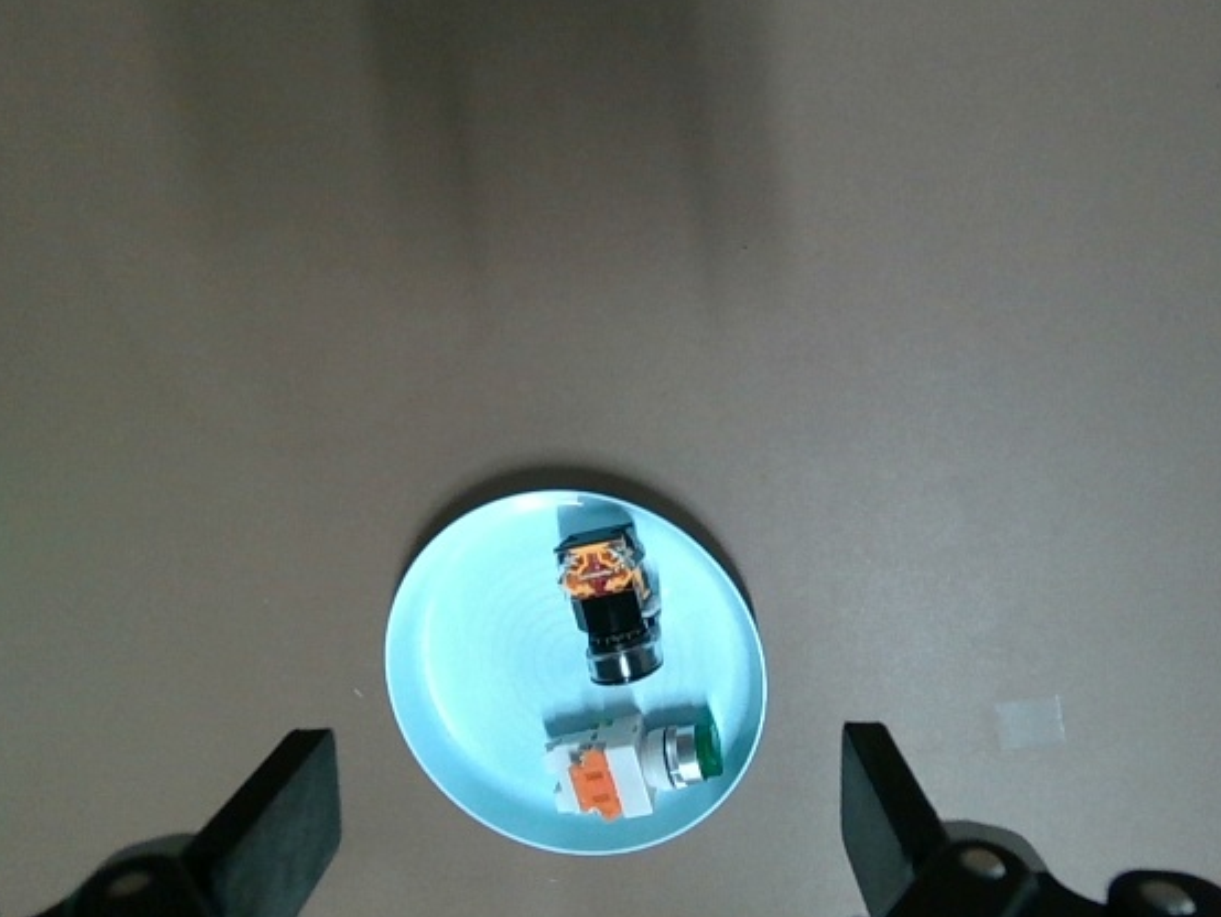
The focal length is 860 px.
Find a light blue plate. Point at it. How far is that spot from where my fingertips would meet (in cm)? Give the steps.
Where the fingertips would meet: at (595, 744), depth ~ 16.4 cm
Light blue plate: at (488, 664), depth ~ 42.1 cm
Forward = object depth - fingertip depth = 42.1 - 16.4 = 25.7 cm
Right of the fingertips ~ -6.9 cm
Down from the fingertips ~ 5.8 cm
Distance = sqrt(forward**2 + right**2 + down**2) = sqrt(25.7**2 + (-6.9)**2 + 5.8**2) = 27.2 cm
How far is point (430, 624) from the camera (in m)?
0.420
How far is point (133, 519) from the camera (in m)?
0.440
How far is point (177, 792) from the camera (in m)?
0.469
